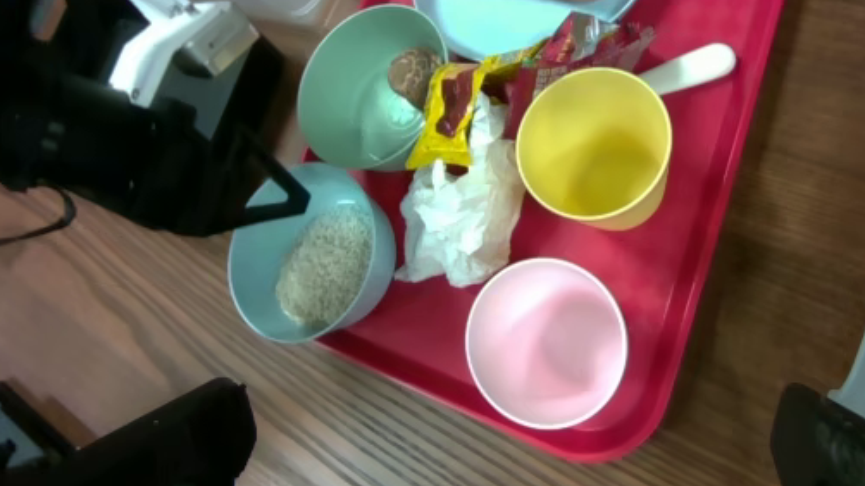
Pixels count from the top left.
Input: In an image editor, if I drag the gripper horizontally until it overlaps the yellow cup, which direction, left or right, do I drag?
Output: right
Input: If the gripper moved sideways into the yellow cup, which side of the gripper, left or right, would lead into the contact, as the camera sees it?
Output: right
